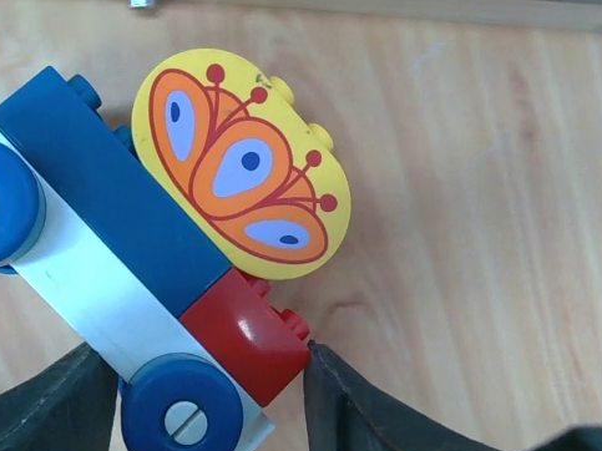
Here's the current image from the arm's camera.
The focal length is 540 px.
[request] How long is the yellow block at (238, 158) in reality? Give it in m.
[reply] The physical length of the yellow block at (238, 158) comes to roughly 0.063 meters.
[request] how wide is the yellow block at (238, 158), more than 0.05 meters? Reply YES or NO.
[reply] NO.
